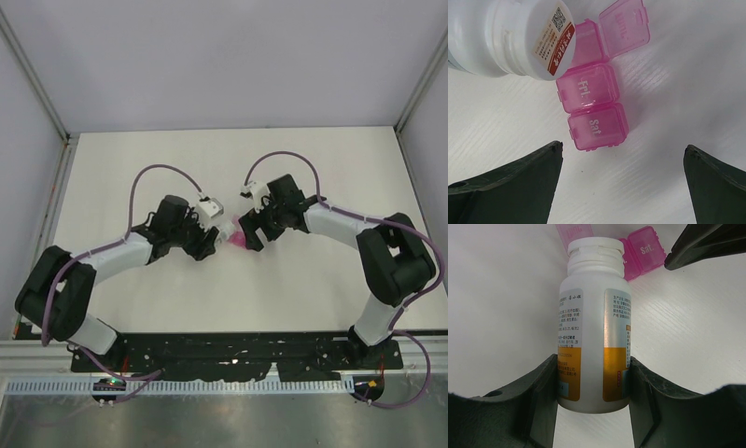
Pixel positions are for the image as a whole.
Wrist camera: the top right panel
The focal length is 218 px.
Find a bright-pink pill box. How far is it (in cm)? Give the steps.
Position in the image: (593, 114)
Opposite edges: (583, 150), (615, 2)
Size in the image = √((615 - 583)² + (150 - 2)²) = 151 px
True size ≈ 9.8 cm
Distance = focal length × true size / size in the image = 218 × 9.8 / 151 = 14.1 cm
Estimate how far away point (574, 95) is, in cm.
15.0
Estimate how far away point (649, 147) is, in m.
0.172
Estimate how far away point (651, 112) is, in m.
0.165
